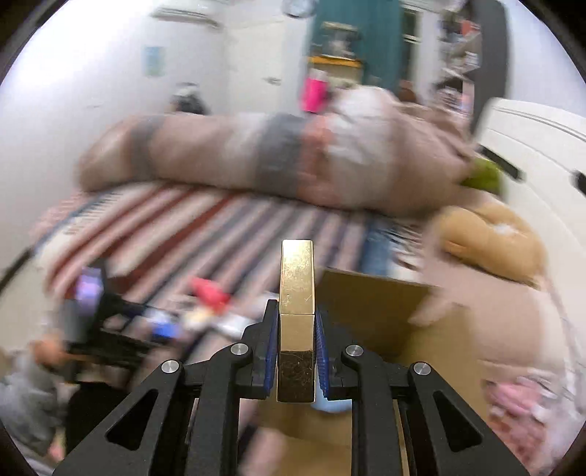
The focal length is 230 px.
What's the camera depth reading for the spot at column 280, row 437?
A) 0.37 m
B) 0.22 m
C) 0.13 m

B)

I need the actual distance from the spot at column 291, row 217 to the spot at column 100, row 280, not the on-screen one.
A) 0.50 m
B) 0.97 m
C) 1.89 m

A)

Which is nearest the camera out of the spot at column 312, row 203 and the spot at column 175, row 259?
A) the spot at column 175, row 259
B) the spot at column 312, row 203

A)

What distance separates the spot at column 280, row 437 from the spot at column 314, row 66?
A) 3.14 m
B) 5.35 m

A)

The spot at column 229, row 160 closer than 1 m to the lens?
A) No
B) Yes

B)

How far away does the spot at column 100, row 280 sit from the point where this was shot?
A) 0.10 m
B) 0.19 m
C) 0.05 m

B)

